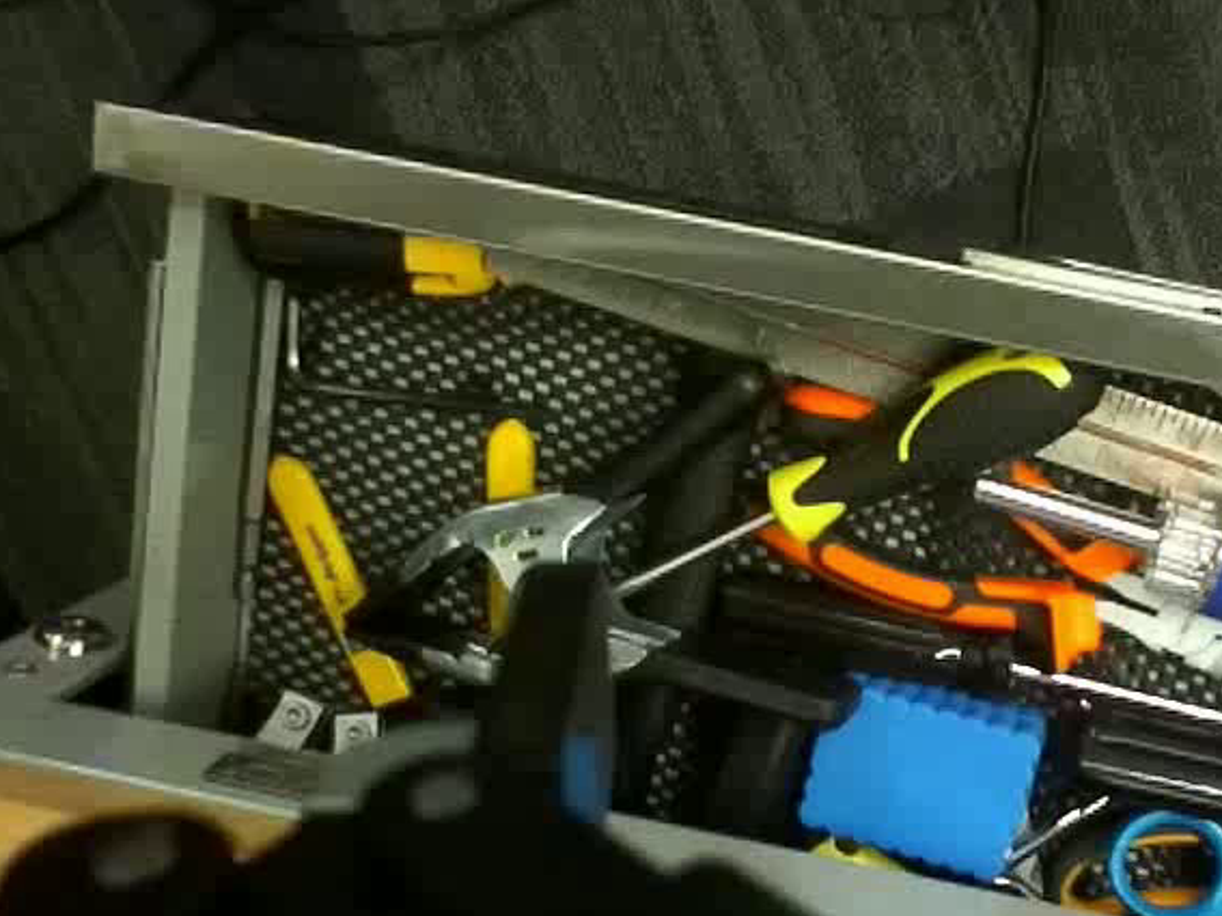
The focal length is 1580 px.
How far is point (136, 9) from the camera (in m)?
1.191
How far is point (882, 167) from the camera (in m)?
1.103
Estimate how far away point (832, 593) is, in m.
0.478
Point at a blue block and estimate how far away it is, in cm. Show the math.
Pixel: (929, 761)
Edges: (812, 748), (1028, 799)
Size in pixels = sqrt((1028 - 812)**2 + (799 - 748)**2) = 222 px
Actual size ~ 6.6 cm
Distance = focal length * actual size / size in pixels = 1580 * 6.6 / 222 = 47.0 cm
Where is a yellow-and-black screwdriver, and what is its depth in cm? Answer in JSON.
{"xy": [1005, 399], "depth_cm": 41.7}
